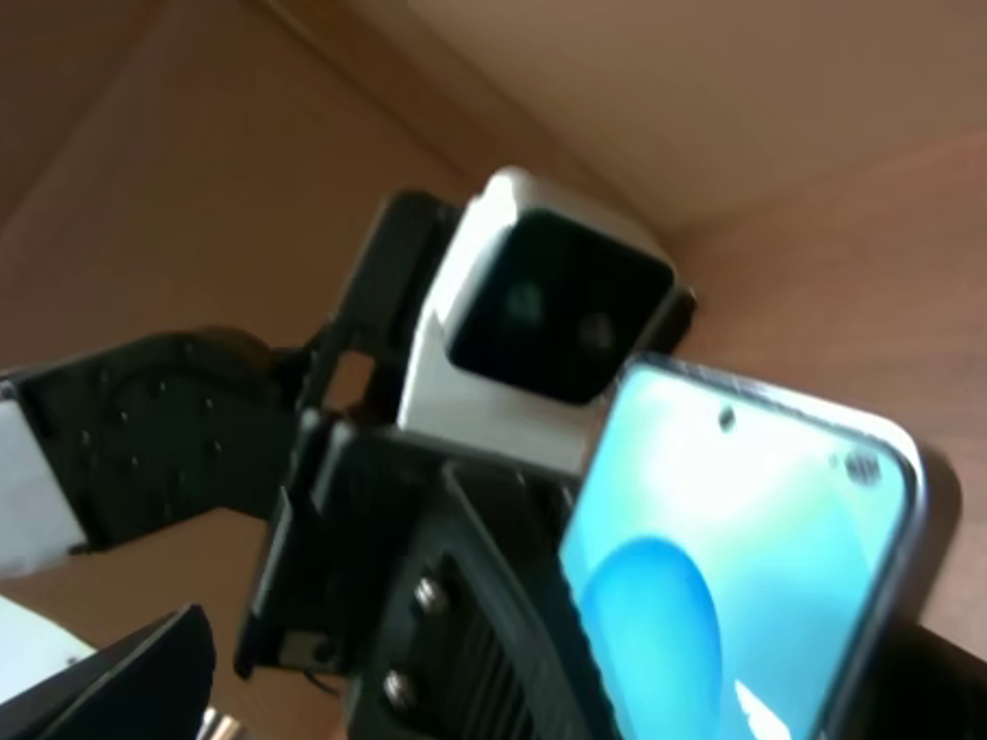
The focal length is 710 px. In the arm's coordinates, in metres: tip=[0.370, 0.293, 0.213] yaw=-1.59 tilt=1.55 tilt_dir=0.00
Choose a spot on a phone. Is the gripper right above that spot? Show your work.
Phone: pixel (751, 513)
Spot straight below the gripper: (643, 712)
Offset right in the picture ≈ 0.031 m
Offset up in the picture ≈ 0.009 m
Picture right, in the arm's axes = (cos(yaw), sin(yaw)) = (cos(-1.59), sin(-1.59)) = (-0.019, -1.000)
Picture up, in the arm's axes = (-sin(yaw), cos(yaw)) = (1.000, -0.019)
Move = offset right · picture right + offset up · picture up = 0.031 · (-0.019, -1.000) + 0.009 · (1.000, -0.019) = (0.008, -0.031) m
Goal = tip + move = (0.370, 0.293) + (0.008, -0.031) = (0.378, 0.262) m
Length of the move = √(0.008² + (-0.031)²) = 0.032 m
Lined up (within 0.02 m)? 0.032 ≥ 0.02, so no
